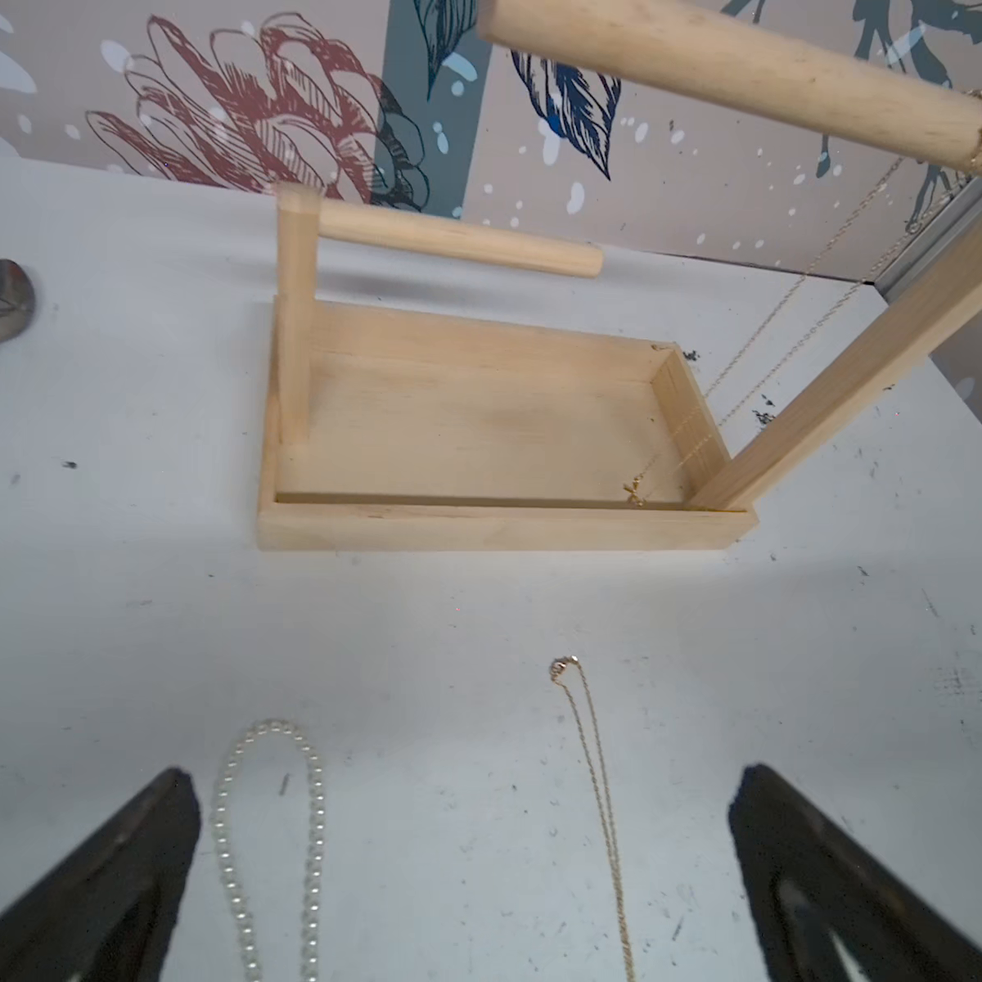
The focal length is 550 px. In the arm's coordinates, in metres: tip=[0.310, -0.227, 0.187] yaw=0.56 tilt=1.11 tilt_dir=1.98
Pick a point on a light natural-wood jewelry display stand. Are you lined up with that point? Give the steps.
Light natural-wood jewelry display stand: pixel (447, 431)
Going straight down, the gripper lands at: (347, 857)
Offset right in the image ≈ 0.040 m
Offset up in the image ≈ 0.225 m
Image right, in the arm's axes = (cos(yaw), sin(yaw)) = (cos(0.56), sin(0.56)) = (0.847, 0.531)
Image up, in the arm's axes = (-sin(yaw), cos(yaw)) = (-0.531, 0.847)
Move = offset right * image right + offset up * image up = 0.040 * (0.847, 0.531) + 0.225 * (-0.531, 0.847) = (-0.086, 0.212) m
Goal = tip + move = (0.310, -0.227) + (-0.086, 0.212) = (0.224, -0.015) m
Length of the move = sqrt((-0.086)^2 + 0.212^2) = 0.229 m
Lined up (within 0.02 m)? 0.229 >= 0.02, so no
